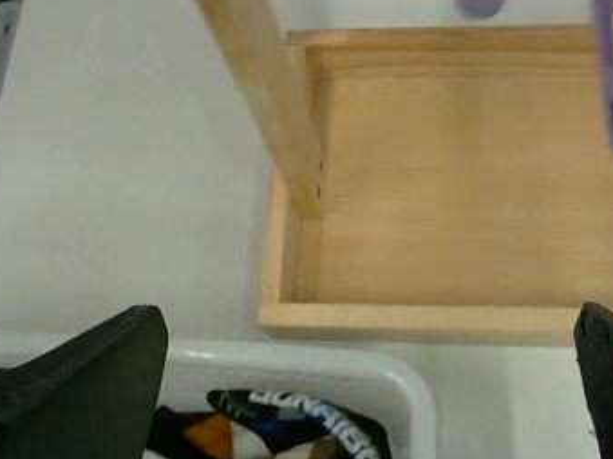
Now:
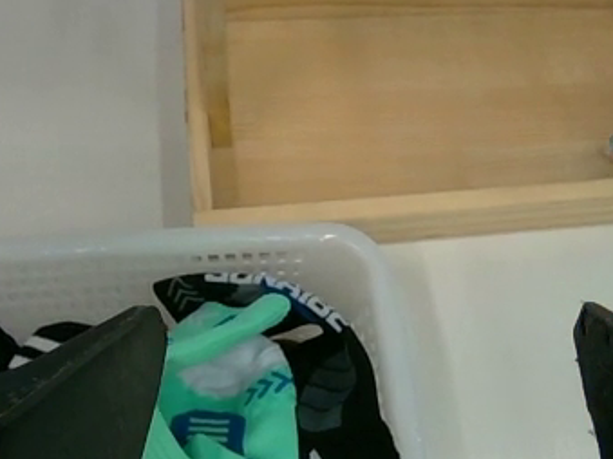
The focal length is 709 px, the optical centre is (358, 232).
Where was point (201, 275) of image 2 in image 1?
[247, 392]
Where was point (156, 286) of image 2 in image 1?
[209, 396]
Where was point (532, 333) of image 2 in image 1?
out of view
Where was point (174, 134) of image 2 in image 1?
[269, 200]
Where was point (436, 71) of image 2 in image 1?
[558, 145]
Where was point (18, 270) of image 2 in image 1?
hidden
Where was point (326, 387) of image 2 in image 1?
out of view
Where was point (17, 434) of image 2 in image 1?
on the gripper
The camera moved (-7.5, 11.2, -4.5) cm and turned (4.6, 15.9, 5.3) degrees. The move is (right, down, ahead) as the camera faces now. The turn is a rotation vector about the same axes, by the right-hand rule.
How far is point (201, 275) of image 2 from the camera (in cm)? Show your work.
Match in image 1: (247, 392)
Lens distortion: small
With the camera's turn undone = (247, 392) rotated by (-4.6, -15.9, -5.3) degrees = (46, 491)
Disparity in y = 491 - 275 = 216 px
Pixels from centre = 491 - 232 = 259 px
Depth = (focal length * move down - pixels from centre * move ahead) / disparity = (709 * 11.2 - 259 * (-4.5)) / 216 = (7940.8 - (-1165.5)) / 216 = 9106.3 / 216 = 42.2 cm
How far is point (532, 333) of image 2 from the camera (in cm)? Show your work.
Match in image 1: out of view, so can't triangulate
Depth ≈ 53.0 cm
